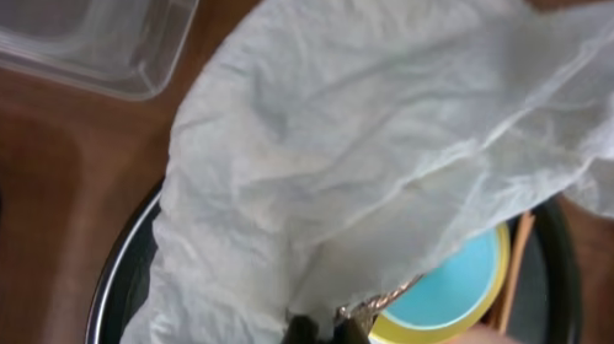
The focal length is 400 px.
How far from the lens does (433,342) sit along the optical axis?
24.0 cm

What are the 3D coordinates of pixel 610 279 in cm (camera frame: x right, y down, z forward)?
(27.1, 9.6, 33.5)

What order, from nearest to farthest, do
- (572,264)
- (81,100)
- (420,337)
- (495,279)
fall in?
(495,279)
(420,337)
(81,100)
(572,264)

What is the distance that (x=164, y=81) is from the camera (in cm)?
25.8

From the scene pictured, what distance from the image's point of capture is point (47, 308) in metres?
0.26

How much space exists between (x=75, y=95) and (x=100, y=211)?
0.07 meters

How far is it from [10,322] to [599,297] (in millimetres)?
452

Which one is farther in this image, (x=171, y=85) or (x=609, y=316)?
(x=609, y=316)

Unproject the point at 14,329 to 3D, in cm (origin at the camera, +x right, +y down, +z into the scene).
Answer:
(-18.4, 10.0, 26.0)

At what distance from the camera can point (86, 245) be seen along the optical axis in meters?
0.26

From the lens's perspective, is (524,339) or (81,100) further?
(524,339)

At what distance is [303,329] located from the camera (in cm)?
7.4

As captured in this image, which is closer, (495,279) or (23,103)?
(495,279)

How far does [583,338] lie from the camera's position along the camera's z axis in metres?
0.33

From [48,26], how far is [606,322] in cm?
48.4

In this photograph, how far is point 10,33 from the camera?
244mm

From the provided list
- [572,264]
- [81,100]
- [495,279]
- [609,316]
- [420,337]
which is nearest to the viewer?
[495,279]

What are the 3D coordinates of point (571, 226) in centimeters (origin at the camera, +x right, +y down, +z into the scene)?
(22.6, 4.7, 32.5)

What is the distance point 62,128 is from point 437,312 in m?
0.25

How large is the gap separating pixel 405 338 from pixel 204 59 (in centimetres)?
21.7

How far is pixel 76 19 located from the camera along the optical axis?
0.25m

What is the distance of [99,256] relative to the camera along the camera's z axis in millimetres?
266

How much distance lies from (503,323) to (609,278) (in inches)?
4.64
